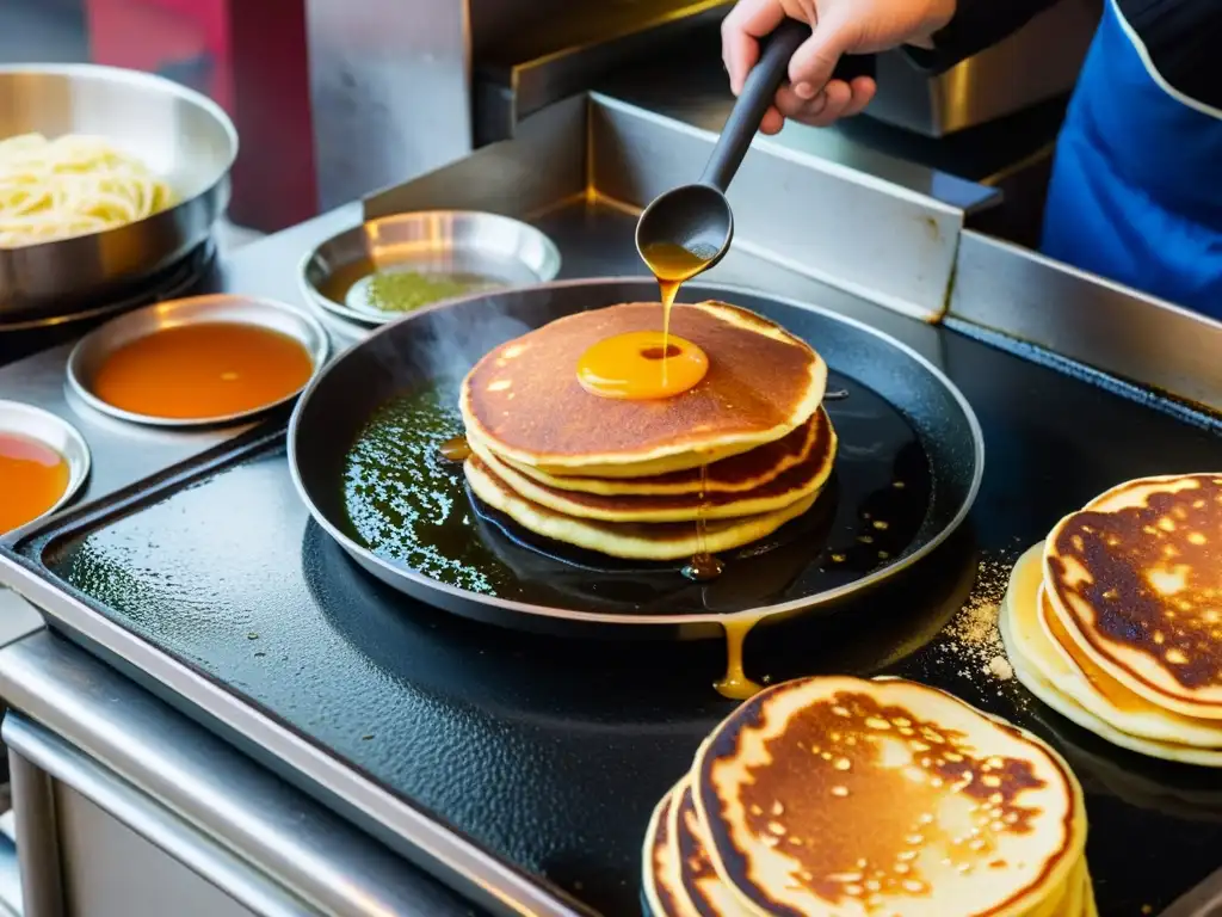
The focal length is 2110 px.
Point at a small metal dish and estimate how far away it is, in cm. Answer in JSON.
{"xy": [190, 315], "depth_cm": 105.8}
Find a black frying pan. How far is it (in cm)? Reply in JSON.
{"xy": [597, 592], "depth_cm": 85.8}
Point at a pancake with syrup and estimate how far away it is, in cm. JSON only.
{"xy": [643, 430], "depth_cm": 86.9}
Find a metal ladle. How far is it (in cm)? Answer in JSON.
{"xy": [708, 197], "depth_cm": 91.1}
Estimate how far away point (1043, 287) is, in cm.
103.5
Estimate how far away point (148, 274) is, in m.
1.077
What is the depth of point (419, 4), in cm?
118.9
